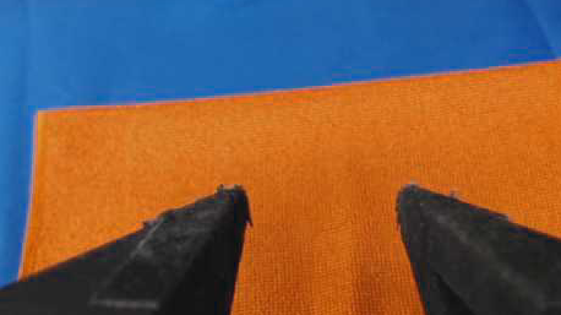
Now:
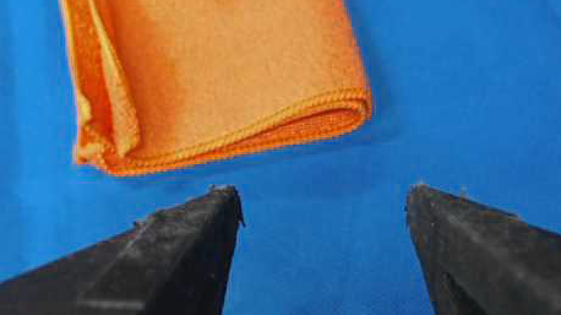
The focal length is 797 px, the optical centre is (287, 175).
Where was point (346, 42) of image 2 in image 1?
[399, 263]
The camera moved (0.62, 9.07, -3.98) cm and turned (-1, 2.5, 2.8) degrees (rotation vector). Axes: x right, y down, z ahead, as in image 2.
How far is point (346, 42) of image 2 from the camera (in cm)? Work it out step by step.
Same point in image 1: (399, 263)
Lens distortion: small
Corrected for the turn = (399, 263) rotated by (1, -2.5, -2.8) degrees = (367, 244)
Parallax in y = 244 - 42 = 202 px
Pixels from centre = 244 - 175 = 69 px
Depth = (focal length · move down - pixels from centre · move ahead) / parallax = (797 · 9.07 - 69 · (-3.98)) / 202 = (7228.79 - (-274.62)) / 202 = 7503.41 / 202 = 37.1 cm
